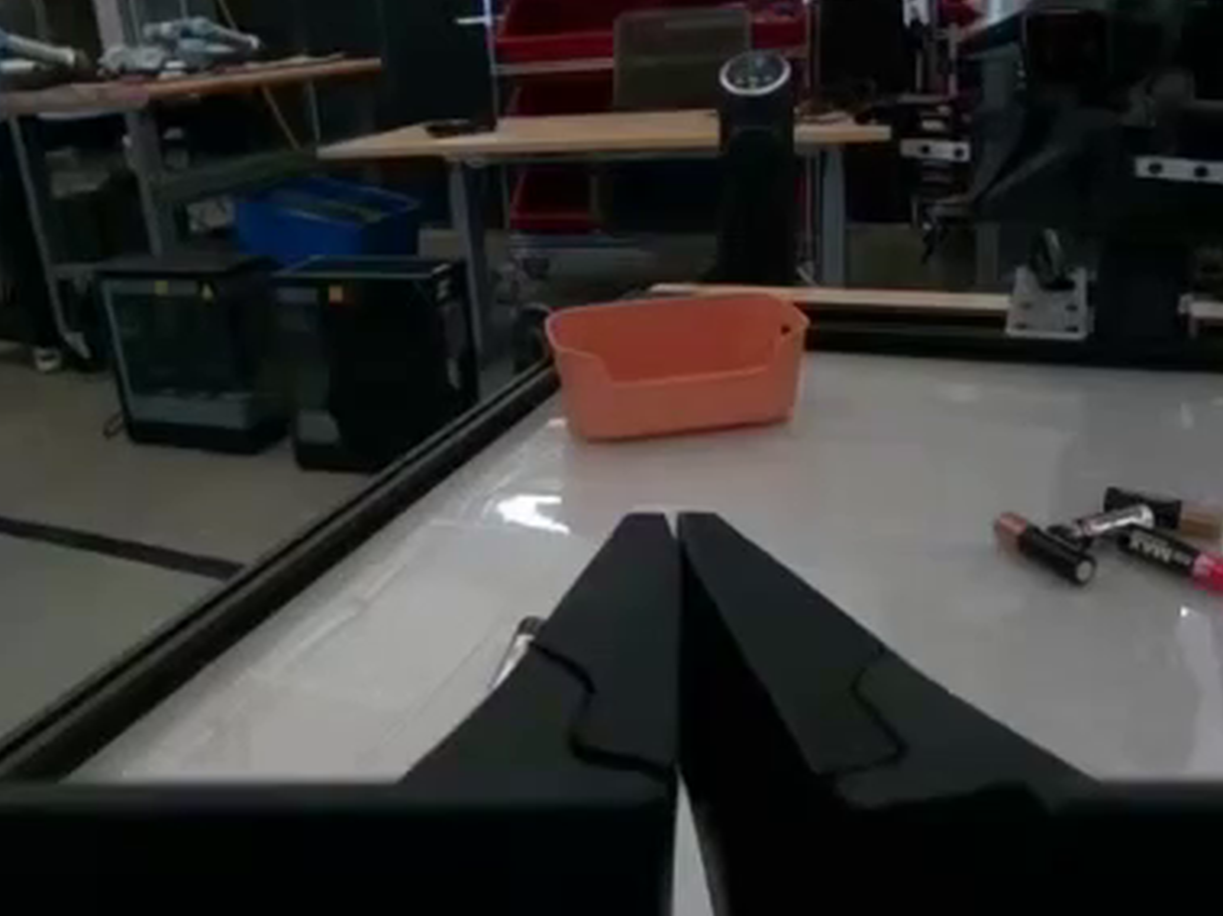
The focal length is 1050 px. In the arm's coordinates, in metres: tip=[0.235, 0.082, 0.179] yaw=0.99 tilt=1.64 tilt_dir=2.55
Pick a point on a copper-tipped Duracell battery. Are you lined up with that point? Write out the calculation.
Copper-tipped Duracell battery: pixel (1047, 546)
Where the gripper would land, going straight down: below the image
Error right in the image ≈ 0.187 m
Error up in the image ≈ 0.312 m
Image right, in the arm's axes = (cos(yaw), sin(yaw)) = (cos(0.99), sin(0.99)) = (0.549, 0.836)
Image up, in the arm's axes = (-sin(yaw), cos(yaw)) = (-0.836, 0.549)
Move = error right · image right + error up · image up = 0.187 · (0.549, 0.836) + 0.312 · (-0.836, 0.549) = (-0.158, 0.328) m
Target = tip + move = (0.235, 0.082) + (-0.158, 0.328) = (0.077, 0.410) m
Length of the move = √((-0.158)² + 0.328²) = 0.364 m
Lined up (within 0.02 m)? 0.364 ≥ 0.02, so no
